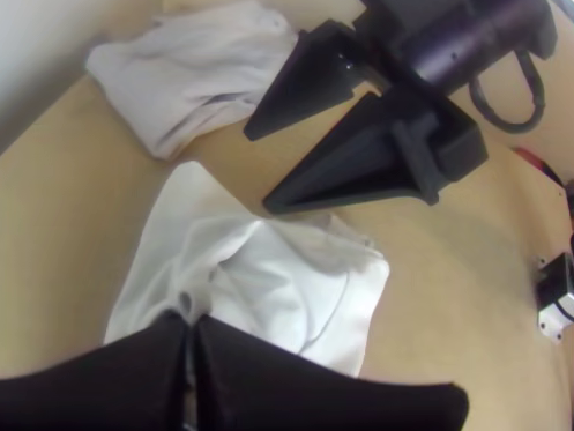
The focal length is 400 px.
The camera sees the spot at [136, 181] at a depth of 0.37 m.
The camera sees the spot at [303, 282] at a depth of 0.27 m.
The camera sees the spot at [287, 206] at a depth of 0.19 m.
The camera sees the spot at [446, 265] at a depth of 0.42 m.
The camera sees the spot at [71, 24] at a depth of 0.59 m.
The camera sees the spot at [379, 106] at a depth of 0.17 m.
